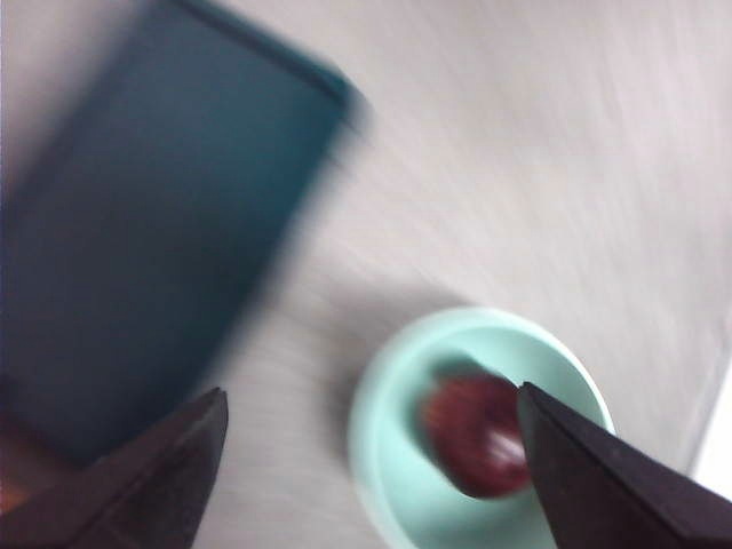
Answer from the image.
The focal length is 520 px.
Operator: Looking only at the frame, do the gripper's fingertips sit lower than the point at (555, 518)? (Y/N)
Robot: N
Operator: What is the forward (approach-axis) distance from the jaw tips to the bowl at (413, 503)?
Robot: 12 cm
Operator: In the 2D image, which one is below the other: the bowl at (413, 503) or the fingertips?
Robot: the bowl at (413, 503)
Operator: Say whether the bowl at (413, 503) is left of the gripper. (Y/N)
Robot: N
